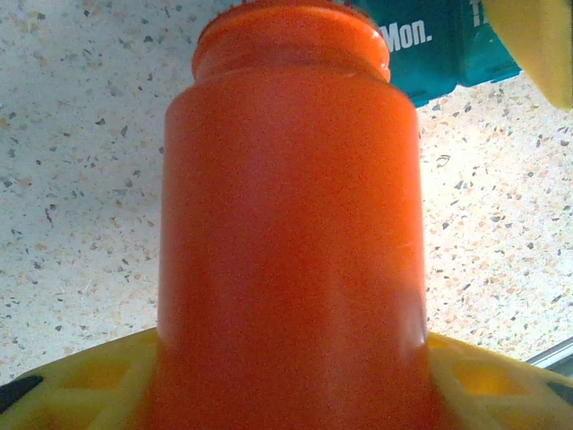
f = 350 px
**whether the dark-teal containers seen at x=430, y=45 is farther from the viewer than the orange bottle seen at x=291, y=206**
yes

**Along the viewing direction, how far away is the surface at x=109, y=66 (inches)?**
4.3

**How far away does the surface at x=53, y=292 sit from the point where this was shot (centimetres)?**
13.5

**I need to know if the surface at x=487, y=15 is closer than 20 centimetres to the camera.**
yes

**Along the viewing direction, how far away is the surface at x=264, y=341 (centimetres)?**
5.3

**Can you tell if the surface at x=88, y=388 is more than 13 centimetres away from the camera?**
no

